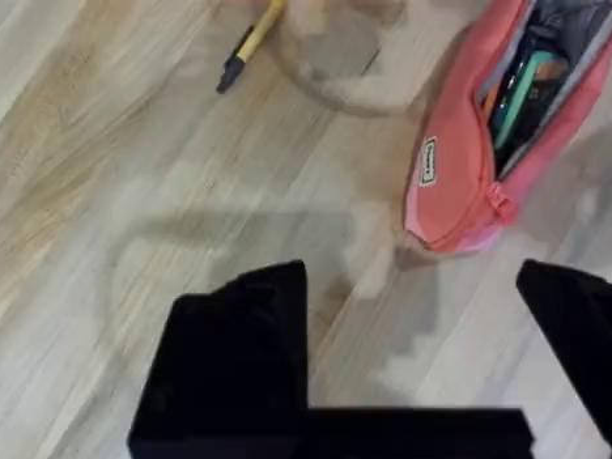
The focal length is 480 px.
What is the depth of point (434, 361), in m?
0.404
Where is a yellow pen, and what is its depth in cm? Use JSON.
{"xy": [254, 34], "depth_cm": 40.2}
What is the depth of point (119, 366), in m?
0.383
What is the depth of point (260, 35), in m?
0.404
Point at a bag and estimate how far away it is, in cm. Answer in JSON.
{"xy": [531, 67], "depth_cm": 39.4}
